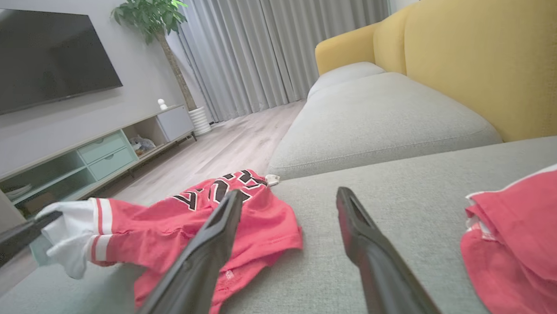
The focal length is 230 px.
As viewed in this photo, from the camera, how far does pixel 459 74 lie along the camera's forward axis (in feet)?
2.25

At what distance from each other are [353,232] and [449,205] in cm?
22.4

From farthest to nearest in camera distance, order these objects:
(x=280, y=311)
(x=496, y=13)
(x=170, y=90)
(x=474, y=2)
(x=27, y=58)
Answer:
(x=170, y=90), (x=27, y=58), (x=474, y=2), (x=496, y=13), (x=280, y=311)

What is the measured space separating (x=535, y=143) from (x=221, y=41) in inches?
154.59

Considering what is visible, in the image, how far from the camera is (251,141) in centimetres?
227.8

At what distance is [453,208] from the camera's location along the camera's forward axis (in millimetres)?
231

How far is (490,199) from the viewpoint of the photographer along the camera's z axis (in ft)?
0.61

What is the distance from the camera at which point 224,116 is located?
13.386 feet

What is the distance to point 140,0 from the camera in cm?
275.3

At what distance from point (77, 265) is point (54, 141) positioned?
2435mm

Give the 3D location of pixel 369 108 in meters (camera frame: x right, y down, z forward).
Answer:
(0.279, -0.150, 0.724)

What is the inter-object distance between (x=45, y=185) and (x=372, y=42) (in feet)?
9.89

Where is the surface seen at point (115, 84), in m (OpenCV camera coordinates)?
(-1.698, -0.748, 2.520)

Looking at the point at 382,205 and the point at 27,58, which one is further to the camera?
the point at 27,58

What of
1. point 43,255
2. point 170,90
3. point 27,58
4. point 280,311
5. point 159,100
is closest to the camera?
point 280,311

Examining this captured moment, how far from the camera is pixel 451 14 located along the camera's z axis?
70.9 centimetres

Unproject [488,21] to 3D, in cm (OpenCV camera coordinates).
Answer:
(47.7, -30.9, 51.9)

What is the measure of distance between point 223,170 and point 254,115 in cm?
201.1

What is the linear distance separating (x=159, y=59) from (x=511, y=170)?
381.7 cm

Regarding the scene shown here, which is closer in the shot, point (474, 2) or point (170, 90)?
point (474, 2)

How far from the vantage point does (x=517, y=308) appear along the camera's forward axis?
0.416 feet

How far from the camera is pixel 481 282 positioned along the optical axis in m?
0.15
